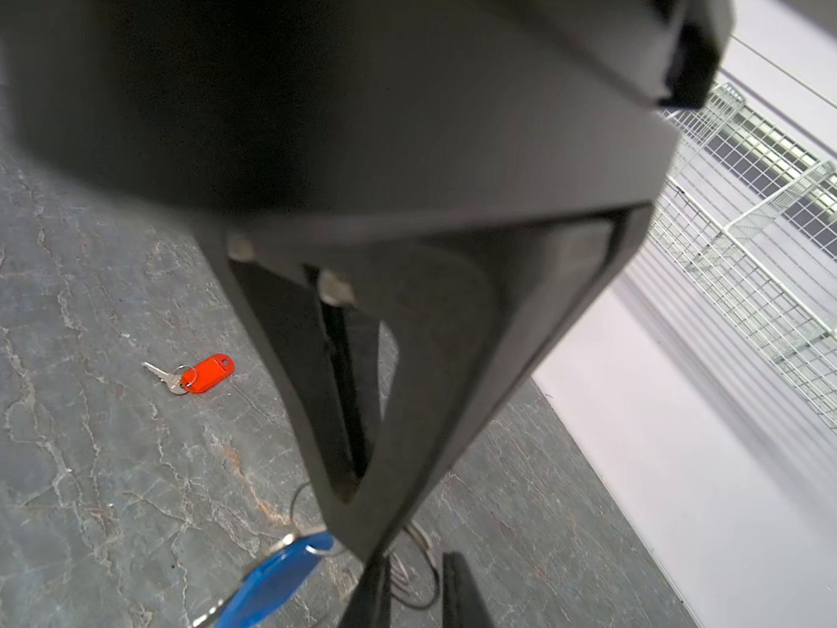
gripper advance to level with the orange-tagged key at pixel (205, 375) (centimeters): 24.0
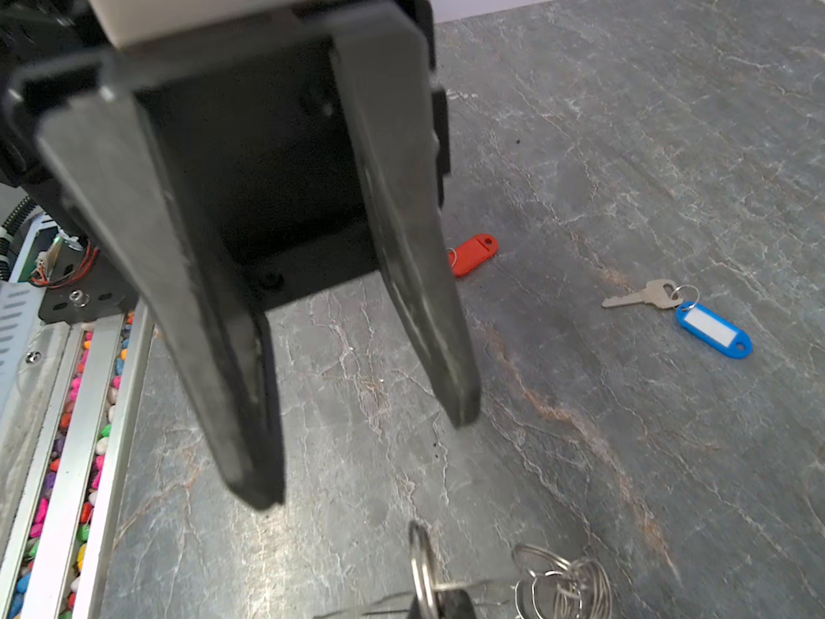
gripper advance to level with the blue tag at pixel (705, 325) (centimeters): 20.0
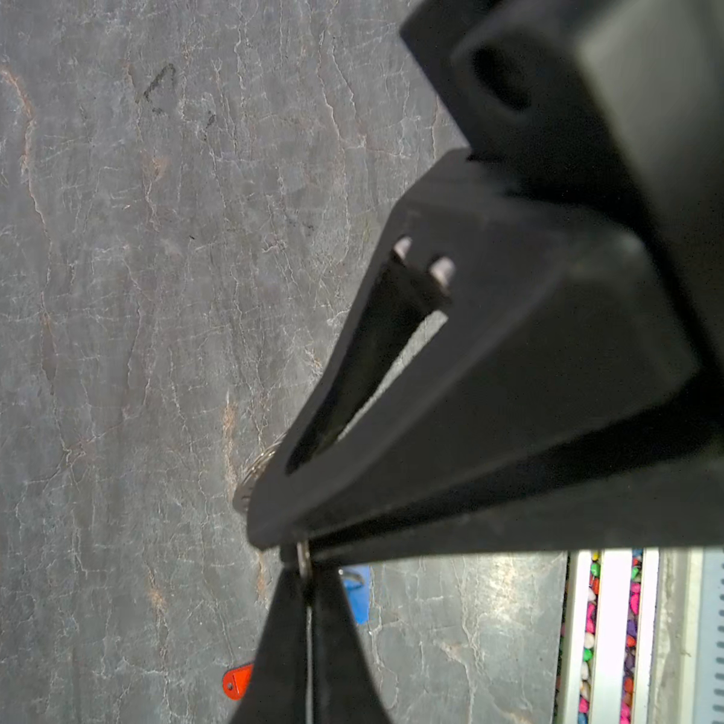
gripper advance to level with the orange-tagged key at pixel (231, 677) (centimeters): 14.0
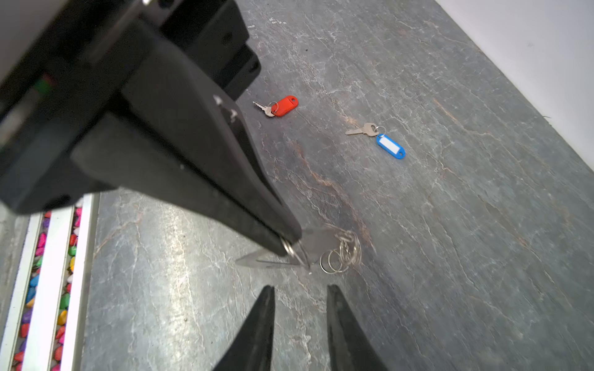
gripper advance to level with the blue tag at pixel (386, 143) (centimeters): 23.6
